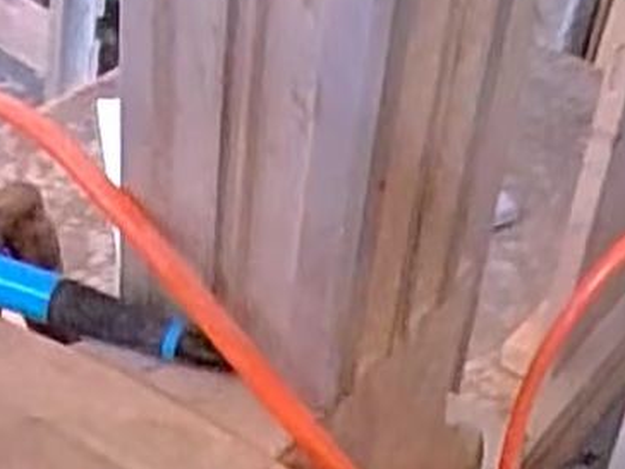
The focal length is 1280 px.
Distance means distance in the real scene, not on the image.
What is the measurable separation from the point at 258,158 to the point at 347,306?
3.8 cm

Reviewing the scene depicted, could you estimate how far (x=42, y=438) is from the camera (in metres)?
0.278

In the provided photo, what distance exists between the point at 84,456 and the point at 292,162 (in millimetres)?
78

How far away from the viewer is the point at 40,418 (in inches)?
11.12

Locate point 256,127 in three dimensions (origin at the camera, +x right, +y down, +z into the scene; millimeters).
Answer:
(-12, -22, 271)

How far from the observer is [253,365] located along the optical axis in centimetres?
28.9

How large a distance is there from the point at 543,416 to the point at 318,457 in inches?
31.82

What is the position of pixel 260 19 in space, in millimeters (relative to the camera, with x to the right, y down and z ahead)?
(-10, -42, 255)

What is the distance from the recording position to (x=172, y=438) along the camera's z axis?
279 mm

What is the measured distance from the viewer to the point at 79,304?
305mm

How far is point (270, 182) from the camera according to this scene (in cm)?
27.6

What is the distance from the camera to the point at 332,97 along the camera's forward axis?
258 millimetres

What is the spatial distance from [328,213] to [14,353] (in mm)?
82

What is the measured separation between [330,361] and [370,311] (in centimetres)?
1.4

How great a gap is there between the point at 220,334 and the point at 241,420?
0.020 meters

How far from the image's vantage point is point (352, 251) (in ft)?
0.904

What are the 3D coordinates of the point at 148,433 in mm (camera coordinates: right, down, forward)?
(-36, 44, 280)

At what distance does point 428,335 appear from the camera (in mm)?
339
